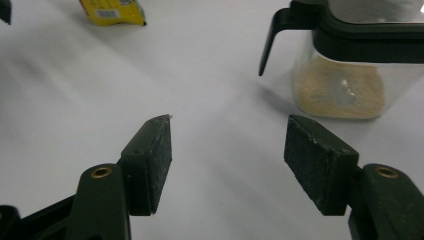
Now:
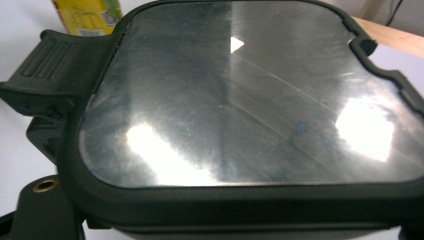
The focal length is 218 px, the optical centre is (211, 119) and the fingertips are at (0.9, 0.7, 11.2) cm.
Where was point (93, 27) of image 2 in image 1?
[109, 7]
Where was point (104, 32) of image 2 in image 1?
[118, 10]
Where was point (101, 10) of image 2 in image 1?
out of view
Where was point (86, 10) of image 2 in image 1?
out of view
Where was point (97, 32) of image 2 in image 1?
[113, 11]
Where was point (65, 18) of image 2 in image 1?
[84, 1]
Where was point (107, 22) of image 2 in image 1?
[120, 1]
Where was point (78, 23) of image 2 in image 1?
[96, 4]
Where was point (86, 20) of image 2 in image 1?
[102, 1]
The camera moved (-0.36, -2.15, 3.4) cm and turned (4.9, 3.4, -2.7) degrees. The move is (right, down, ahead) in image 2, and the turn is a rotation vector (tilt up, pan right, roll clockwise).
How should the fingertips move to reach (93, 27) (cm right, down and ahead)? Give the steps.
Match in image 1: (109, 7)
Lens distortion: small
With the camera's turn undone = (109, 7) rotated by (-4.9, -3.4, 2.7) degrees = (102, 22)
Parallax in x = 102 - 93 = 9 px, too small to triangulate
Depth ≈ 23.9 cm
Right of the camera ≈ -13.1 cm
Down from the camera ≈ -10.2 cm
Offset = (right, down, depth) - fingertips = (-13.1, -10.2, 23.9) - (0.9, 0.7, 11.2) = (-14.0, -10.9, 12.7) cm
Between the fingers? no
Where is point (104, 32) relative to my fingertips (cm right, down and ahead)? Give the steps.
Match in image 1: (118, 10)
Lens distortion: small
With the camera's turn undone = (118, 10) rotated by (-4.9, -3.4, 2.7) degrees = (111, 25)
Parallax in x = 111 - 104 = 7 px, too small to triangulate
Depth ≈ 24.5 cm
Right of the camera = (x - centre x) · depth / focal length = (104 - 211) · 24.5 / 218 = -12.0 cm
Down from the camera = (y - centre y) · depth / focal length = (32 - 119) · 24.5 / 218 = -9.8 cm
Offset = (right, down, depth) - fingertips = (-12.0, -9.8, 24.5) - (0.9, 0.7, 11.2) = (-12.9, -10.5, 13.3) cm
Between the fingers? no
